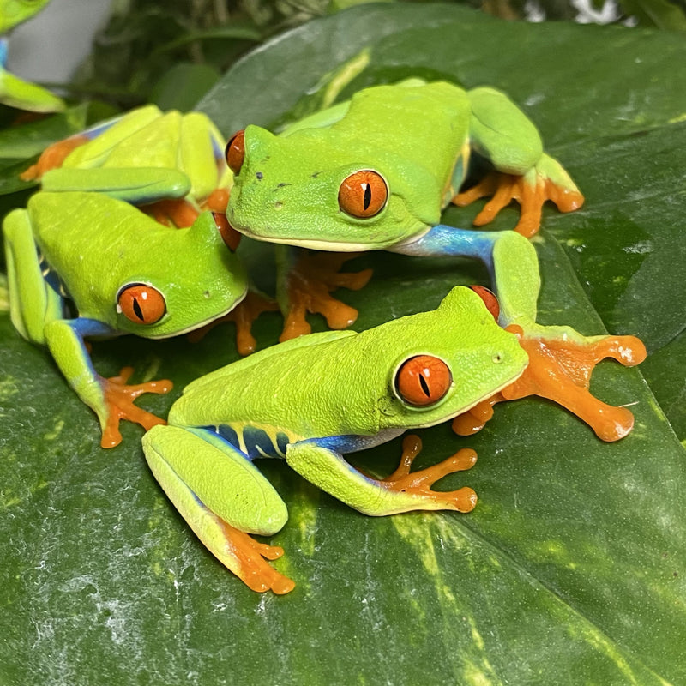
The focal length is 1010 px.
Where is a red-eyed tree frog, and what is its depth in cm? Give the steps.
Pixel: (404, 203)
Endpoints: (246, 128), (644, 354)
Size in pixels = sqrt((644 - 246)^2 + (354 - 128)^2) = 458 px
Actual size ≈ 6.5 cm
Depth = focal length * actual size / size in pixels = 1010 * 6.5 / 458 = 14.3 cm
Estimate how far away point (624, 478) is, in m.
0.124
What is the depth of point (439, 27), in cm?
19.2
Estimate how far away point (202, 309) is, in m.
0.147
